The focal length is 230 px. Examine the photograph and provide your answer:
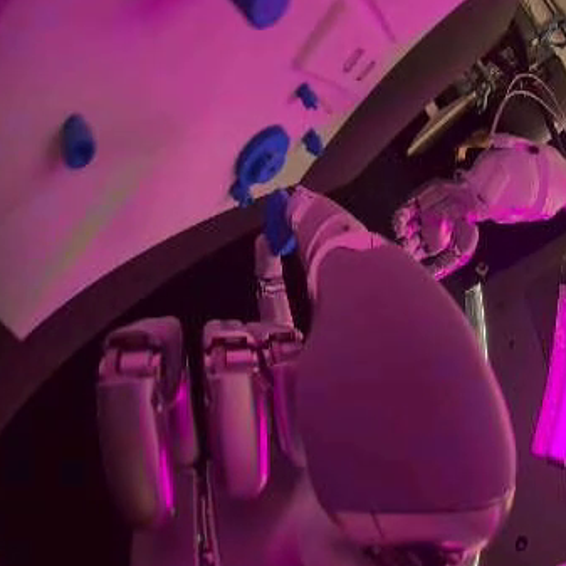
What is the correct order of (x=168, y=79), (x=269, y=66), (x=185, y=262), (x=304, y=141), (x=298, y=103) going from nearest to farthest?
(x=168, y=79) < (x=269, y=66) < (x=298, y=103) < (x=304, y=141) < (x=185, y=262)

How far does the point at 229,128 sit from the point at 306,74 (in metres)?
0.072

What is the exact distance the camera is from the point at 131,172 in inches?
4.78

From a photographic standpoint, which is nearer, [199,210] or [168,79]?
[168,79]

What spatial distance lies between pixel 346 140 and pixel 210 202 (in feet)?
0.874

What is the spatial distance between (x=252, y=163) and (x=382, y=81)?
7.84 inches

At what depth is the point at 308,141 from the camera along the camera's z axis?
0.251 metres

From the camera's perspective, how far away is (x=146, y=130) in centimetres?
10.6

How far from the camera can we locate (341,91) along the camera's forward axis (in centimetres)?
21.1

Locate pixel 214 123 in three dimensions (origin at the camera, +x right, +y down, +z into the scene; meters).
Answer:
(-0.051, -0.089, 0.144)

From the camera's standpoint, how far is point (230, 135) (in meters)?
0.168

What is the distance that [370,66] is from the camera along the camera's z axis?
17.9cm

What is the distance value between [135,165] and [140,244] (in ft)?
0.269

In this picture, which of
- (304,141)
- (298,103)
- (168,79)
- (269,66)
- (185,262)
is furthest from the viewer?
(185,262)

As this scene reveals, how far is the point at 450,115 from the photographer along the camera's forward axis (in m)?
1.035

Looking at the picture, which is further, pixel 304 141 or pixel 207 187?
pixel 304 141

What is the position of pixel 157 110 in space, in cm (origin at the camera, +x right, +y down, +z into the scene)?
(-7.0, -7.3, 10.0)

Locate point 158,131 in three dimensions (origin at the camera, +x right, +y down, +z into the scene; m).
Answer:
(-0.075, -0.070, 0.114)

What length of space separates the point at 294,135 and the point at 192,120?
0.455 ft

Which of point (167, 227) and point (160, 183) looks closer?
point (160, 183)

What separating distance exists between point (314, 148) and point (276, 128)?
0.244ft

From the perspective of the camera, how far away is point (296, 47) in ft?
0.414

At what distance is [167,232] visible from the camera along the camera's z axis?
20.9 centimetres
